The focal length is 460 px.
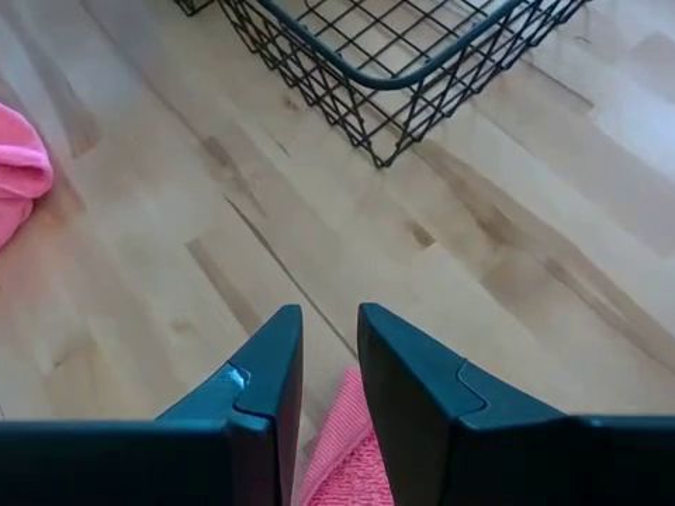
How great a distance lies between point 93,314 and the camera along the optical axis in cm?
31.2

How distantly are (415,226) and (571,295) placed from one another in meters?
0.10

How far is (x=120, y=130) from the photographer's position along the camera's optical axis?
364 mm

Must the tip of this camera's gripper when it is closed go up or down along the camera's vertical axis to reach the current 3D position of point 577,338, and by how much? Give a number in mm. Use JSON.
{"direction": "down", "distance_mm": 31}

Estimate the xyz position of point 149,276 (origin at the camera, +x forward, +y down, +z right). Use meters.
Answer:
(0.317, 0.017, -0.135)

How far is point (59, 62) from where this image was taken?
1.311 ft

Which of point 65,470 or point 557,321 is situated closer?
point 65,470

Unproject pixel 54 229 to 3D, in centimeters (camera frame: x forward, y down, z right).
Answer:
(33.8, -1.8, -22.3)

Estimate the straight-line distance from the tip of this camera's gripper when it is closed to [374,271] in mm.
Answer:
193

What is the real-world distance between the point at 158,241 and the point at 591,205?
29.4cm

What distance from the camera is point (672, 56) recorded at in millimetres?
331

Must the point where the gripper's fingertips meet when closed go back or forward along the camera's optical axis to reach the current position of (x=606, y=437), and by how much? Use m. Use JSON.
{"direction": "back", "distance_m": 0.073}

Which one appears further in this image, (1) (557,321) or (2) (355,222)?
(2) (355,222)

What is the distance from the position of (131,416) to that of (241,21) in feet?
1.05

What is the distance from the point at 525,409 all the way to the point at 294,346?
3.8 cm

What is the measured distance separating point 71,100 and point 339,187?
260 mm

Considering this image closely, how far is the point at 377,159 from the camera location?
327 mm

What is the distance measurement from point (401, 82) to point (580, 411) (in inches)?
8.00

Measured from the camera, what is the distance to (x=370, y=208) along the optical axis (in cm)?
31.7

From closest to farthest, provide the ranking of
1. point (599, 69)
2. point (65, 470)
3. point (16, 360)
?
point (65, 470)
point (16, 360)
point (599, 69)

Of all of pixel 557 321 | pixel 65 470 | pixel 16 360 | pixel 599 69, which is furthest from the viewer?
pixel 599 69

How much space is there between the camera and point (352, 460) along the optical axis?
9.41 inches

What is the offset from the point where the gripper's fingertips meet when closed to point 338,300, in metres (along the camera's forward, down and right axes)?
(0.188, 0.013, -0.001)

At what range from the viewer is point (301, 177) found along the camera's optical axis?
331mm

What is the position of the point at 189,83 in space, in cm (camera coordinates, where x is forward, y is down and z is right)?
(37.2, -14.3, -12.5)

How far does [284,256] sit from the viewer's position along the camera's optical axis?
312mm
